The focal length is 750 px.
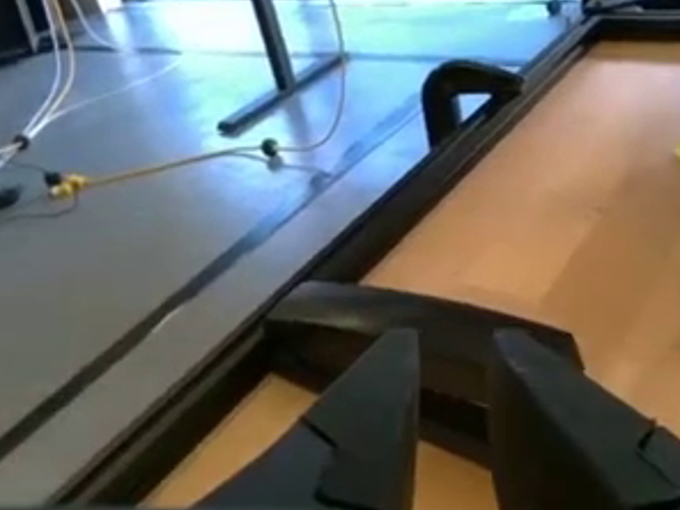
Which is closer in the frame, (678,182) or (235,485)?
(235,485)

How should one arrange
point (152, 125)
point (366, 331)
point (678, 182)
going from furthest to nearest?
1. point (152, 125)
2. point (678, 182)
3. point (366, 331)

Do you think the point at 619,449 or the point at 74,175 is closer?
the point at 619,449

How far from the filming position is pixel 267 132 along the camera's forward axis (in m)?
2.89

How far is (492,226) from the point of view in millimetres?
427

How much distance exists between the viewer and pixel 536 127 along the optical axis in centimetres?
51.8

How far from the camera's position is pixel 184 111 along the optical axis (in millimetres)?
3291

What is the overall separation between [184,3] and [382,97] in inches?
94.45

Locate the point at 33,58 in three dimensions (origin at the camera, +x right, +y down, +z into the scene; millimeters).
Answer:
(-1813, -1168, 4500)

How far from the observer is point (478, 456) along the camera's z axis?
0.28 metres

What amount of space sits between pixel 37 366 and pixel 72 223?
0.80 metres

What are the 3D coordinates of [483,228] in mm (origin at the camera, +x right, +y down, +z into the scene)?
(84, -15, 427)

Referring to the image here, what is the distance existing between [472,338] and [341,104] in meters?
2.75

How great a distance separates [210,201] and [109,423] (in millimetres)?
1017

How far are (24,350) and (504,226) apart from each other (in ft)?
5.97

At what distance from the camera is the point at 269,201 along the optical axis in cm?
239.4

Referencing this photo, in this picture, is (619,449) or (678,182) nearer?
(619,449)

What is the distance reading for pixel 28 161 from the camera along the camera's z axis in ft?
10.44

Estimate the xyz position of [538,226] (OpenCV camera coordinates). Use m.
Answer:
(0.113, -0.016, 0.417)

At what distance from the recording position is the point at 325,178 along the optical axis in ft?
8.01

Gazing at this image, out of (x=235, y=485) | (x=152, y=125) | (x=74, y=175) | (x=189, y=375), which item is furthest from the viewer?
(x=152, y=125)

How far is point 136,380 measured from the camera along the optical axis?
1.76 metres

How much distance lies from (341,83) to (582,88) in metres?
2.66
